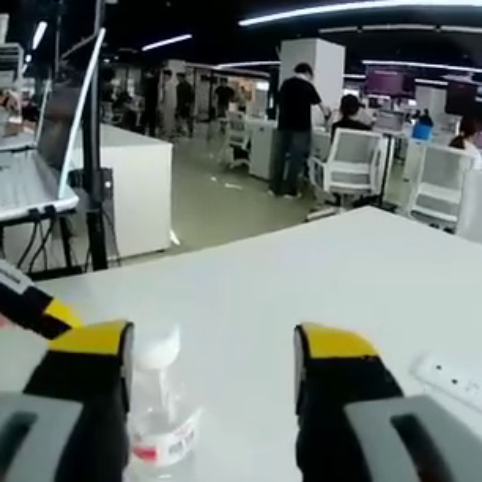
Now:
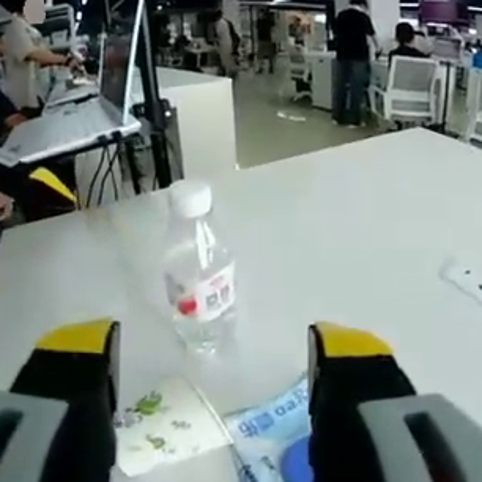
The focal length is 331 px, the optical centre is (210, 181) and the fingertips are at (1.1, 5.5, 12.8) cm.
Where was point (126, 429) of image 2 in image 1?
out of view
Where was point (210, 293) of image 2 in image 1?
[174, 443]
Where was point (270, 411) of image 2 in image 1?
out of view
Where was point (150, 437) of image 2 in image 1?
out of view
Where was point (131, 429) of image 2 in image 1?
out of view
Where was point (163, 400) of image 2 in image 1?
out of view
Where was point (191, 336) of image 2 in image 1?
[147, 474]
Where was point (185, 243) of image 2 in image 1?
[146, 390]
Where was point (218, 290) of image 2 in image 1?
[183, 438]
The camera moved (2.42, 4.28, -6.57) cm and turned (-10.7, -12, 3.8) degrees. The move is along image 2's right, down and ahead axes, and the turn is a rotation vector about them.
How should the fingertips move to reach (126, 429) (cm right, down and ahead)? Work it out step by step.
Match in image 1: out of view, so can't triangulate
Depth by eye ≈ 17.5 cm
Right of the camera ≈ -5.7 cm
Down from the camera ≈ 17.0 cm
Offset = (right, down, depth) − fingertips = (-5.7, 17.0, 17.5) − (1.1, 5.5, 12.8) = (-6.8, 11.5, 4.7) cm
Between the fingers? no
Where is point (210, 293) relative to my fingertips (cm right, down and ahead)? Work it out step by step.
Match in image 1: (174, 443)
Lens distortion: too large to triangulate
Depth by eye ≈ 25.2 cm
Right of the camera ≈ 0.0 cm
Down from the camera ≈ 8.9 cm
Offset = (right, down, depth) − fingertips = (0.0, 8.9, 25.2) − (1.1, 5.5, 12.8) = (-1.1, 3.4, 12.4) cm
Between the fingers? no
